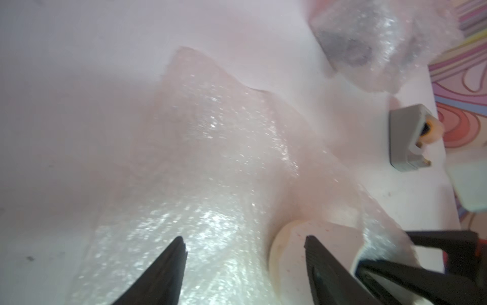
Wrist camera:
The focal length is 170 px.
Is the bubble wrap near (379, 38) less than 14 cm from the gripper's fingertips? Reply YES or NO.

NO.

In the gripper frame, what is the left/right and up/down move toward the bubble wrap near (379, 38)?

Right by 17.2 cm / up by 10.9 cm.

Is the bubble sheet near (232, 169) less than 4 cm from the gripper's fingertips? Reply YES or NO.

NO.

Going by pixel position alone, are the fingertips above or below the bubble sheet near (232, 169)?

Below.

